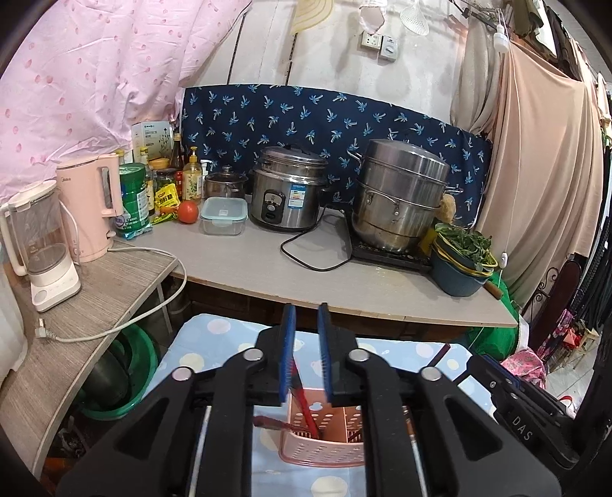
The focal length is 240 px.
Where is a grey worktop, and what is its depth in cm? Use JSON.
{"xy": [268, 267], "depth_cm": 59.7}
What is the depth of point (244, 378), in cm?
6.0
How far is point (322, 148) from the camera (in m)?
0.912
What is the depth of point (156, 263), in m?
0.465
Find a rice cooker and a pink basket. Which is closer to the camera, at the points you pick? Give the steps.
Rice cooker: at (287, 191), depth ≈ 70.7 cm
Pink basket: at (325, 444), depth ≈ 16.5 cm
Comparison: 16.5 < 70.7
Closer: pink basket
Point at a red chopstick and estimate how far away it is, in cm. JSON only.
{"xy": [306, 413], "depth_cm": 20.9}
